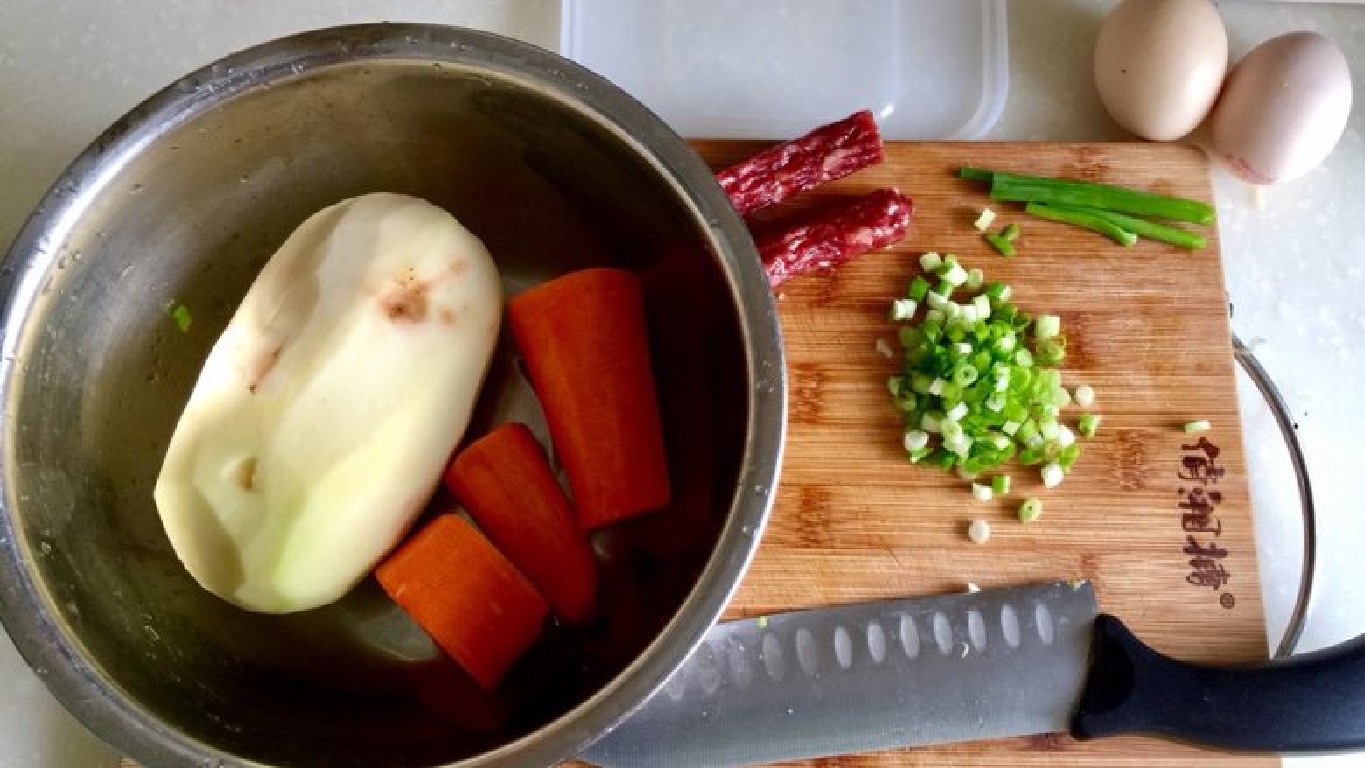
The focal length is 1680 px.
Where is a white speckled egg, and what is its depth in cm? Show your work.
Pixel: (1283, 107)
Opposite edges: (1236, 174), (1330, 41)
Size in the image = sqrt((1330 - 1236)^2 + (174 - 41)^2) = 163 px
Actual size: about 5.7 cm
Distance = focal length * actual size / size in the image = 1680 * 5.7 / 163 = 58.7 cm
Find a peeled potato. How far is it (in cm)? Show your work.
Pixel: (329, 404)
Opposite edges: (221, 593), (441, 212)
Size in the image = sqrt((441 - 221)^2 + (593 - 212)^2) = 440 px
Actual size: about 13.5 cm
Distance = focal length * actual size / size in the image = 1680 * 13.5 / 440 = 51.5 cm
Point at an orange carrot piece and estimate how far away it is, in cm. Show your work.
Pixel: (595, 390)
Opposite edges: (567, 275), (627, 516)
Size in the image = sqrt((627 - 567)^2 + (516 - 275)^2) = 248 px
Actual size: about 8.1 cm
Distance = focal length * actual size / size in the image = 1680 * 8.1 / 248 = 54.9 cm
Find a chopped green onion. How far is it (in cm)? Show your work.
Pixel: (1091, 196)
Opposite edges: (958, 174), (1213, 214)
Size in the image = sqrt((1213 - 958)^2 + (214 - 174)^2) = 258 px
Actual size: about 9.1 cm
Distance = focal length * actual size / size in the image = 1680 * 9.1 / 258 = 59.3 cm
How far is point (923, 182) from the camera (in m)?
0.596
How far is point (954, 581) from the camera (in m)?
0.570
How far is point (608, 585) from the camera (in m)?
0.562
